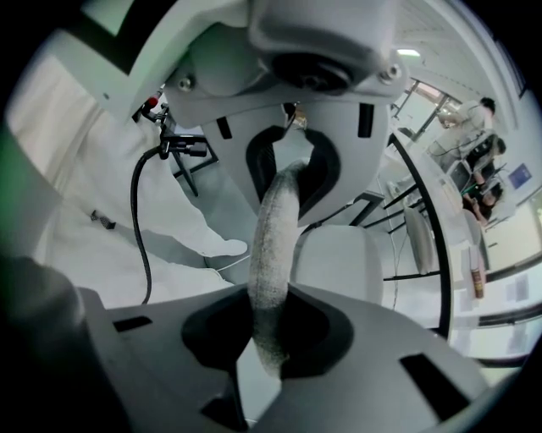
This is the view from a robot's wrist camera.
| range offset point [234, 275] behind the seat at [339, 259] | 33.5 cm |
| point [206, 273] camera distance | 57.5 cm |
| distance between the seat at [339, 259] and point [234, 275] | 64.2 cm |
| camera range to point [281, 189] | 7.8 cm |
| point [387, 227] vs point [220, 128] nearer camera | Point [220, 128] |
